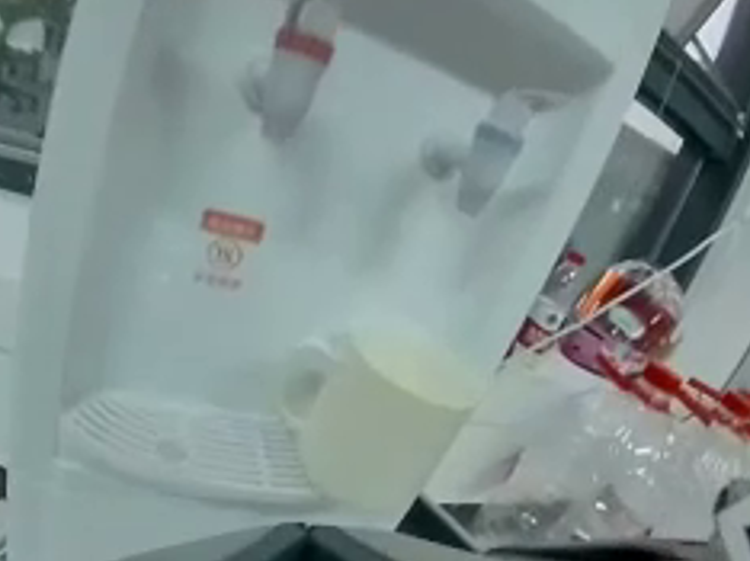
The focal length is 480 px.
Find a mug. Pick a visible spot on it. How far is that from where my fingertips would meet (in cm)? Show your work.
Where the fingertips would meet: pixel (342, 513), depth ≈ 11.0 cm
Mug: pixel (379, 402), depth ≈ 24.4 cm
Ahead = object depth - fingertip depth = 24.4 - 11.0 = 13.4 cm
Right of the fingertips ≈ 2.8 cm
Down from the fingertips ≈ 0.4 cm
Total distance = √(ahead² + right² + down²) = √(13.4² + 2.8² + 0.4²) = 13.7 cm
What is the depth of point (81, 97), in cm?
18.3
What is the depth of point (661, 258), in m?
1.240
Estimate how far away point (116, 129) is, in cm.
21.1
